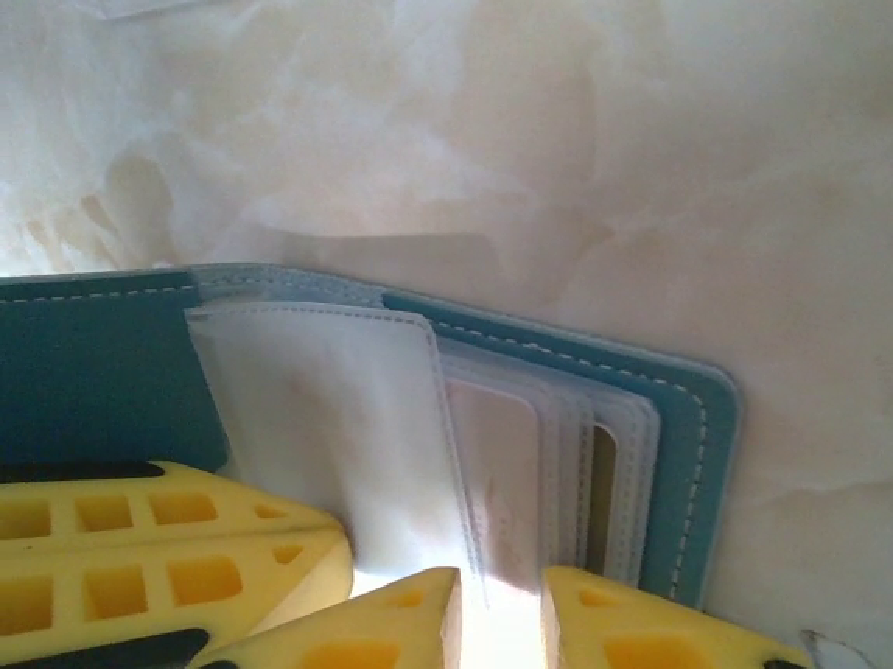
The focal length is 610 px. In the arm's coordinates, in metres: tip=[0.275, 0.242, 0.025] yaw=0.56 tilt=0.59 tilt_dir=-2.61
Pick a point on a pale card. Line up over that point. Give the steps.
Pale card: pixel (501, 451)
Spot straight below the gripper: (512, 584)
Offset right in the image ≈ -0.001 m
Offset up in the image ≈ 0.024 m
Image right, in the arm's axes = (cos(yaw), sin(yaw)) = (cos(0.56), sin(0.56)) = (0.847, 0.531)
Image up, in the arm's axes = (-sin(yaw), cos(yaw)) = (-0.531, 0.847)
Move = offset right · image right + offset up · image up = -0.001 · (0.847, 0.531) + 0.024 · (-0.531, 0.847) = (-0.014, 0.020) m
Target = tip + move = (0.275, 0.242) + (-0.014, 0.020) = (0.261, 0.262) m
Distance to move = √((-0.014)² + 0.020²) = 0.024 m
Lined up before moving (within 0.02 m)? 0.024 ≥ 0.02, so no
